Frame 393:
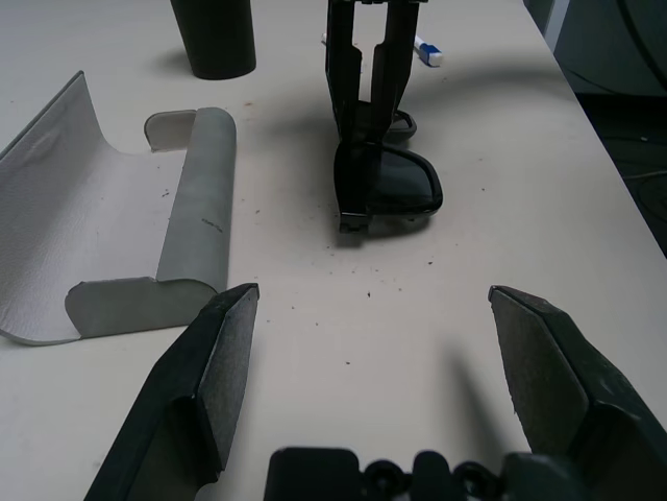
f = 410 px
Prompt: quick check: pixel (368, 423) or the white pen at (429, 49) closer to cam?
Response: pixel (368, 423)

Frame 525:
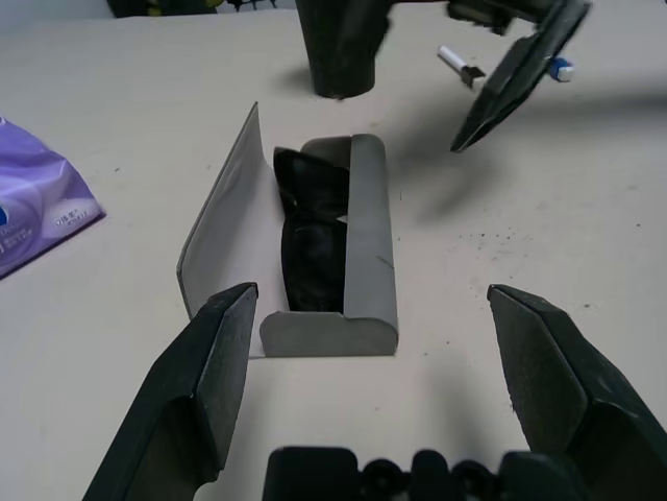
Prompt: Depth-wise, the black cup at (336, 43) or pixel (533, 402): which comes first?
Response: pixel (533, 402)

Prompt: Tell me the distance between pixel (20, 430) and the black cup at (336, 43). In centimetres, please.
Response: 33.6 cm

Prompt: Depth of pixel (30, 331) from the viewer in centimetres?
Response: 20.5 cm

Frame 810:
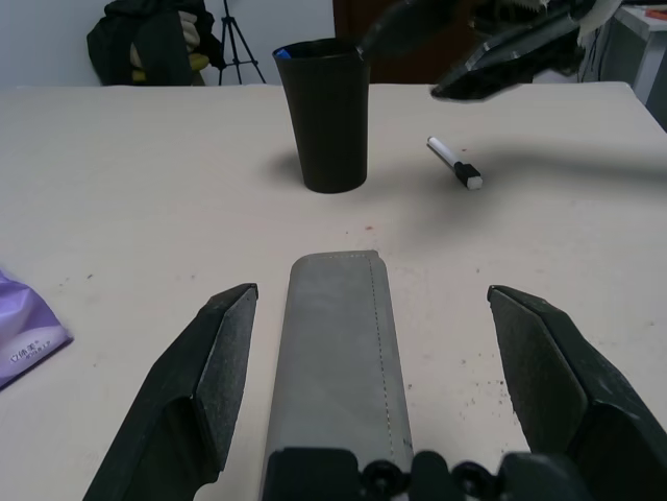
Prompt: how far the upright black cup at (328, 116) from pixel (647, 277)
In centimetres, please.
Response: 24.2 cm

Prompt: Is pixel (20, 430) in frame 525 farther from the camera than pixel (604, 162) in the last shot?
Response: nope

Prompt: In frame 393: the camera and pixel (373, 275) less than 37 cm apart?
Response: yep

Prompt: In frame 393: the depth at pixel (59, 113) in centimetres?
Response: 19.9 cm

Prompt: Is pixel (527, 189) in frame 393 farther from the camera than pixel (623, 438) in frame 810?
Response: yep

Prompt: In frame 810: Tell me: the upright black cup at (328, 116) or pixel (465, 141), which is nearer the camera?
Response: the upright black cup at (328, 116)

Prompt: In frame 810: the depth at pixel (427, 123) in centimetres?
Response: 48.8 cm

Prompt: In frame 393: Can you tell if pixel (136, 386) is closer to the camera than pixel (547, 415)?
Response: nope

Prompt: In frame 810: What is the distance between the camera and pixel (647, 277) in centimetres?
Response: 24.4 cm

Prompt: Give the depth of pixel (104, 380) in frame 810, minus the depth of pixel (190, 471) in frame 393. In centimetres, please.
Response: 13.9 cm

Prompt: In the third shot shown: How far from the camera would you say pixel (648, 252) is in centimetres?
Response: 26.2 cm

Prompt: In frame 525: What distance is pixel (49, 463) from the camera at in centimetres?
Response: 15.2 cm

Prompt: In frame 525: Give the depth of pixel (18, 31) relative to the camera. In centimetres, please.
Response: 88.9 cm

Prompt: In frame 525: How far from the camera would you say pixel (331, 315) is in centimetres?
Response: 15.9 cm

